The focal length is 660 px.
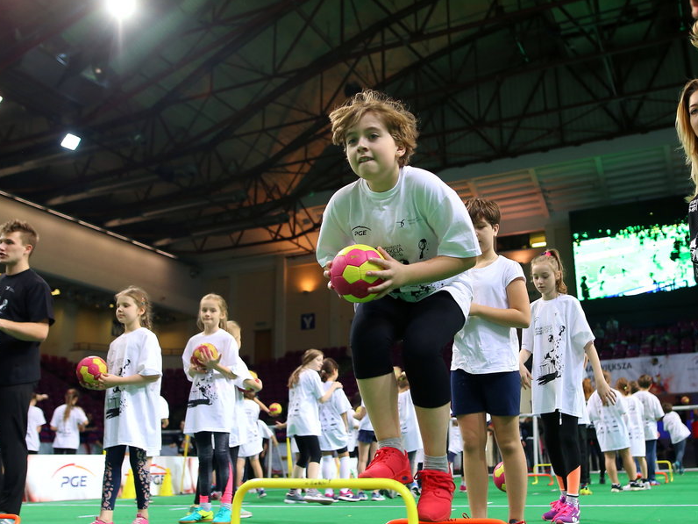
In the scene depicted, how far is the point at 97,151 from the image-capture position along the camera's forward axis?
59.7 feet

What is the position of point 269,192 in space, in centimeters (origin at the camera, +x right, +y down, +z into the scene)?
(-256, -226, 2188)

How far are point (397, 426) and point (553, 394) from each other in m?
2.58

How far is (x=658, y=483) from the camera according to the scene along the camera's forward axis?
31.4ft

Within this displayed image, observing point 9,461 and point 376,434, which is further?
point 9,461

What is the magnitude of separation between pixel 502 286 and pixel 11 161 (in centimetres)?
1814

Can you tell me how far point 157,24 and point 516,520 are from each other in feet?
47.0

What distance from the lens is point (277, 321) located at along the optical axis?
26576mm

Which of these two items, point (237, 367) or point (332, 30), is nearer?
point (237, 367)

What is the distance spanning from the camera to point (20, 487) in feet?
14.1

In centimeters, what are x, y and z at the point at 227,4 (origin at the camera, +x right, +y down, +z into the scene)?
(-252, -538, 1404)

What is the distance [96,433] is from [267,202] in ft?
27.7

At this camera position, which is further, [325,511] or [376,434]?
[325,511]

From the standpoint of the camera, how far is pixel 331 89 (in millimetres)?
19370

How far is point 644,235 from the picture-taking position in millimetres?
19426

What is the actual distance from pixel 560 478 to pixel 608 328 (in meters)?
17.0

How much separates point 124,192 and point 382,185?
2183cm

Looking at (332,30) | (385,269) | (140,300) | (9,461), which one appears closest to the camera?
(385,269)

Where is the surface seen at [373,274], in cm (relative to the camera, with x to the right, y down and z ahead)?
(8, 4, 217)

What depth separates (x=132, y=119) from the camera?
17434 mm

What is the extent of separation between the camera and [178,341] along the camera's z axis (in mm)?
27970

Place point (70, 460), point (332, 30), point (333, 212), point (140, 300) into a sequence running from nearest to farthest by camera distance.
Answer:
1. point (333, 212)
2. point (140, 300)
3. point (70, 460)
4. point (332, 30)

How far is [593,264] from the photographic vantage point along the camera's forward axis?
20246 mm
